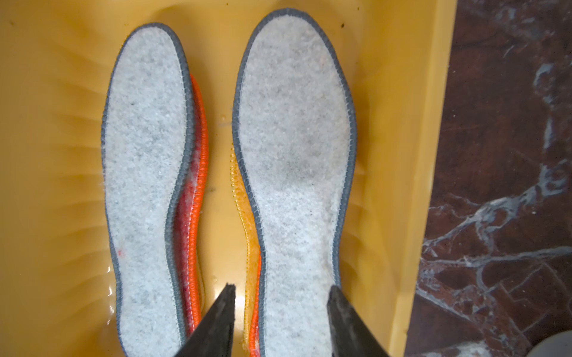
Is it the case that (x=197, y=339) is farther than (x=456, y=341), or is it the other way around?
(x=456, y=341)

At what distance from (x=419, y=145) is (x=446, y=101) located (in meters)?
0.099

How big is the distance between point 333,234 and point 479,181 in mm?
124

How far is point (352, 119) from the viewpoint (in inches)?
5.22

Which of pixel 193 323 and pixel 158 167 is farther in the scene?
pixel 193 323

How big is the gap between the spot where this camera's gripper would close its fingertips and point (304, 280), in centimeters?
5.0

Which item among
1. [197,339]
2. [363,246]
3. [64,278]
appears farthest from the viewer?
[64,278]

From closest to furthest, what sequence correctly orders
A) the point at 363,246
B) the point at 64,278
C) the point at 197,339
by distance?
the point at 197,339
the point at 363,246
the point at 64,278

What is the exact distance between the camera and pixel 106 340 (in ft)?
0.620

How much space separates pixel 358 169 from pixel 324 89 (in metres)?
0.059

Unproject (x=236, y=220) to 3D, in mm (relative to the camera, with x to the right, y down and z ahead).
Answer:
(-36, 32, 169)

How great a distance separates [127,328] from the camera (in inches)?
6.46

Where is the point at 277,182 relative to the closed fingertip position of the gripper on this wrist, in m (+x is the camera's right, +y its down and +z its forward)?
(-0.002, -0.049, 0.043)

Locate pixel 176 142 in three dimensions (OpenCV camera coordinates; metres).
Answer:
(-0.072, -0.024, 0.141)

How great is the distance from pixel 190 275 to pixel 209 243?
26mm

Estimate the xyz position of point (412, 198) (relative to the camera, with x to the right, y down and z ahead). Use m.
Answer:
(0.060, 0.008, 0.091)

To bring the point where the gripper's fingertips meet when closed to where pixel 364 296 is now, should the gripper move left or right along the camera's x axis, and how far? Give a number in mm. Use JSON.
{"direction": "right", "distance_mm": 54}

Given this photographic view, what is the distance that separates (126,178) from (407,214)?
18.3 cm

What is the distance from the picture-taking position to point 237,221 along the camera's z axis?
0.555 ft

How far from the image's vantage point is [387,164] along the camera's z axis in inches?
4.53

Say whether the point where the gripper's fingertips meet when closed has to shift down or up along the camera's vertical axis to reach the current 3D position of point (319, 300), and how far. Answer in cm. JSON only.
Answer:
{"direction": "down", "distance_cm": 2.8}

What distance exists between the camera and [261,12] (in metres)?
0.153

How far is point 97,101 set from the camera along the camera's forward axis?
6.62 inches

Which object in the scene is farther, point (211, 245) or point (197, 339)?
point (211, 245)

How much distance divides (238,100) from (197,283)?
5.55 inches

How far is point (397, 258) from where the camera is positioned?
0.098 m

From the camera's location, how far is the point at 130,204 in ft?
0.494
